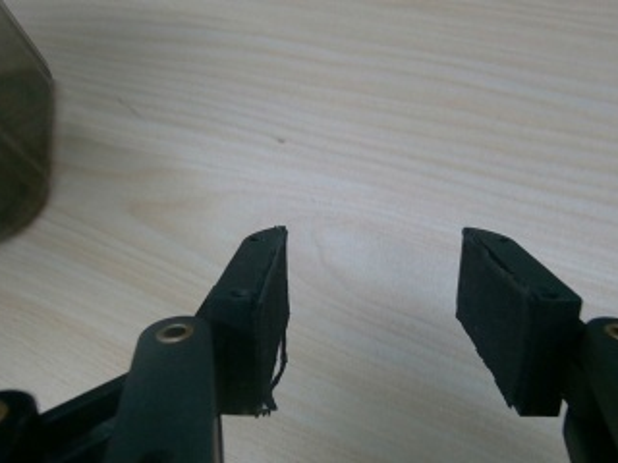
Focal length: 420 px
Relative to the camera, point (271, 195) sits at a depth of 19.0 centimeters.
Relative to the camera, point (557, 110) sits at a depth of 18.9 centimeters.
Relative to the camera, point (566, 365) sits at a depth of 6.9 centimeters.
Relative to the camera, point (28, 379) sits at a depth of 16.6 centimeters.
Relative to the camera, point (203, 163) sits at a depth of 20.5 centimeters.
